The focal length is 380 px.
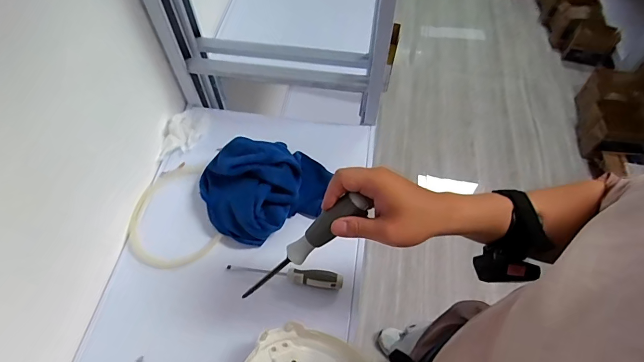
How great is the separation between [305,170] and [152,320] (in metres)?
0.352

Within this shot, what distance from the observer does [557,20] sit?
2.358 metres

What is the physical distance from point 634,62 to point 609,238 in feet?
7.731

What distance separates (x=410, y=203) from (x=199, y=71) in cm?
56.9

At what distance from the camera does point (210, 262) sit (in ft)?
2.066

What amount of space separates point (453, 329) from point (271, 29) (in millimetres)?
764

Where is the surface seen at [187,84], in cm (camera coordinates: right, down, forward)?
(-27.8, -20.0, 78.8)

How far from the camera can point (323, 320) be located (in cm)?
59.1

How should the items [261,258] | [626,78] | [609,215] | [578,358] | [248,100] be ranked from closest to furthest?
[578,358], [609,215], [261,258], [248,100], [626,78]

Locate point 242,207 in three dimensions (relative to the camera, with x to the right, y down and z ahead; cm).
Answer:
(-13.1, 4.3, 62.7)

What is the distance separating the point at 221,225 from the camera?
64.3 centimetres

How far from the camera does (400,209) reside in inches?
15.32

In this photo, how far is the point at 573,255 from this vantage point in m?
0.292

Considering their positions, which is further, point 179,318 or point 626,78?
point 626,78

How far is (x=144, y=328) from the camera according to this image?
575 millimetres

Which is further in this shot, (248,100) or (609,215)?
(248,100)

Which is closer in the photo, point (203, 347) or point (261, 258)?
point (203, 347)

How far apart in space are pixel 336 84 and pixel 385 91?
1.357 metres

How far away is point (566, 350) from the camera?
24.2cm

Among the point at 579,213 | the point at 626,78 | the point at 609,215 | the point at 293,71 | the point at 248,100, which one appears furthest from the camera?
the point at 626,78

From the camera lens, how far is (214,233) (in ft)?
2.168

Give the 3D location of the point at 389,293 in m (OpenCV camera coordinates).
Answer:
(0.265, 0.445, 1.496)

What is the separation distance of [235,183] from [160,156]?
19.5 cm
